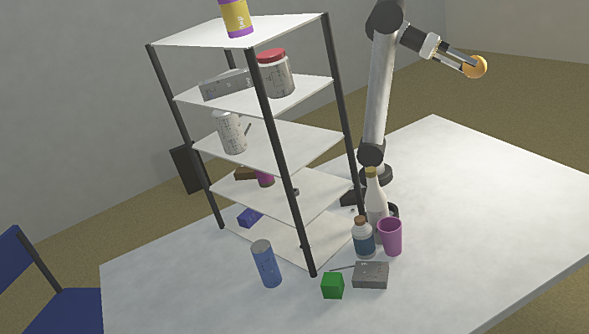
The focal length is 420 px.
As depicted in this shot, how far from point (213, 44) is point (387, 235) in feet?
2.047

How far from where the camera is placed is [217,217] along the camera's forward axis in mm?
1395

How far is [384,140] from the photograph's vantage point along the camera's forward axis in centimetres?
140.6

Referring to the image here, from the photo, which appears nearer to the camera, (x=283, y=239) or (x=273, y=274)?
(x=273, y=274)

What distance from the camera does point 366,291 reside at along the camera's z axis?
3.434 ft

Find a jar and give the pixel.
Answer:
(276,73)

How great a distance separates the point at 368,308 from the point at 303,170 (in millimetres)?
470

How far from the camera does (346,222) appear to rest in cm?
128.8

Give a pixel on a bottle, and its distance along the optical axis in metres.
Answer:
(363, 238), 1.103 metres

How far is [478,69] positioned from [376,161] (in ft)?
1.348

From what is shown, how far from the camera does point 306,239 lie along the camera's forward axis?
107.0 cm

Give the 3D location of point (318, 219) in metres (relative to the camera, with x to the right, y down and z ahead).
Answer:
(0.075, 0.166, 1.332)

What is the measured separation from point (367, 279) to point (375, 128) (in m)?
0.488

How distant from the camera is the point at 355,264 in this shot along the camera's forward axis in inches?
43.28

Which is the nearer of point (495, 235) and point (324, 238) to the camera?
point (495, 235)

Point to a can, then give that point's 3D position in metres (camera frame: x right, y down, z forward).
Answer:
(230, 132), at (-0.167, -0.089, 1.116)

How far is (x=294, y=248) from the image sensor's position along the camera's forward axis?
4.075 ft

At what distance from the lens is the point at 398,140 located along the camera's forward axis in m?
1.653

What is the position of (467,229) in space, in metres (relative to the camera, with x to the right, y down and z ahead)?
(0.472, 0.172, 1.146)
